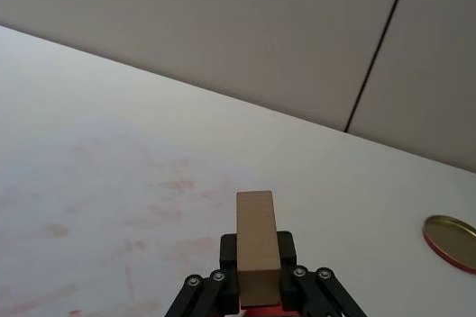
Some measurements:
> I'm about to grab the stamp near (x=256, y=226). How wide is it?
My estimate is 1.8 cm.
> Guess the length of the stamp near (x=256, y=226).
Roughly 5.2 cm at its longest.
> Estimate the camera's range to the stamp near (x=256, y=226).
Around 16.1 cm.
